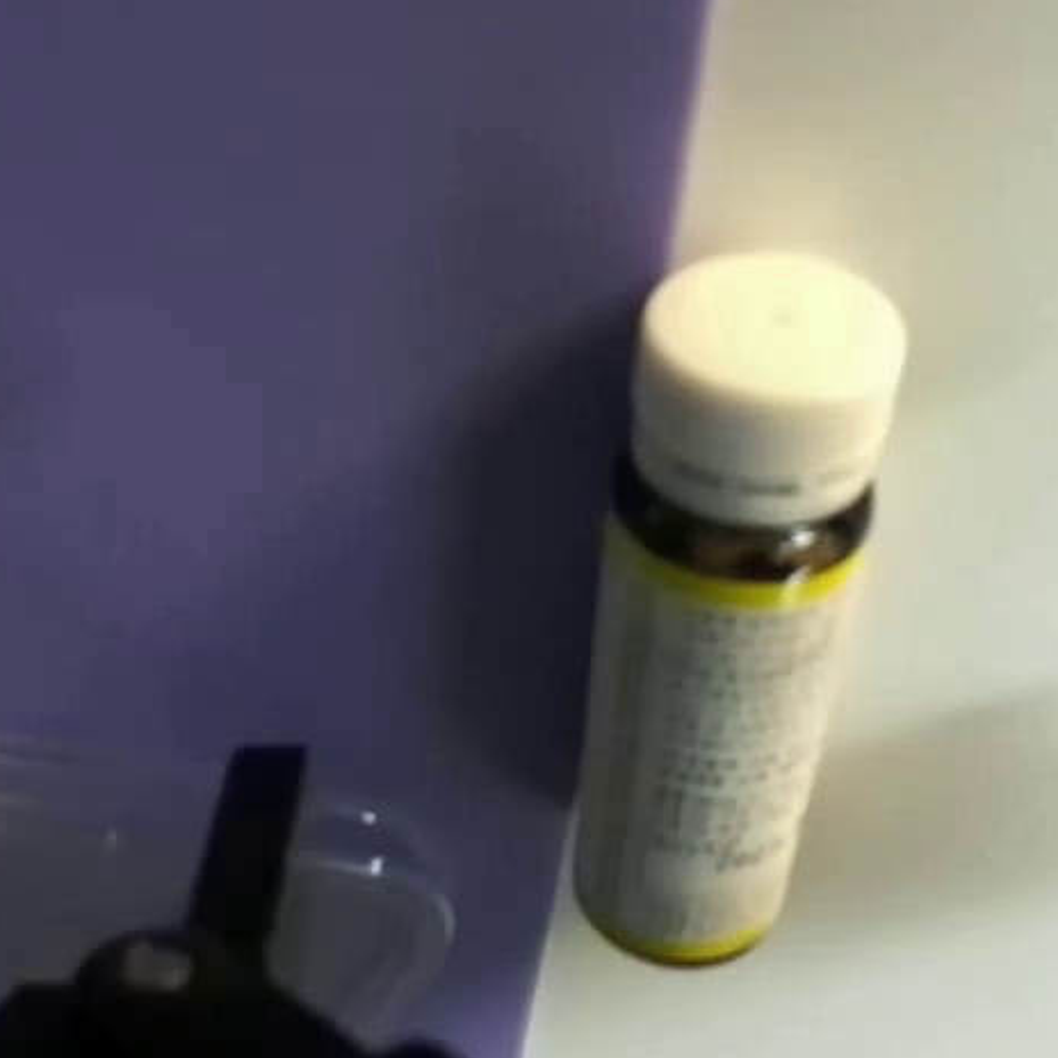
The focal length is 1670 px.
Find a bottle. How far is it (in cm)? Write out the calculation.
Position in the image: (774, 343)
Endpoints: (604, 583), (847, 632)
Size in the image = √((847 - 604)² + (632 - 583)²) = 248 px
True size ≈ 2.3 cm
Depth = focal length · true size / size in the image = 1670 · 2.3 / 248 = 15.5 cm
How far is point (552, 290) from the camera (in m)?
0.155
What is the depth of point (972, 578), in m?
0.184
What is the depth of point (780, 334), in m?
0.143
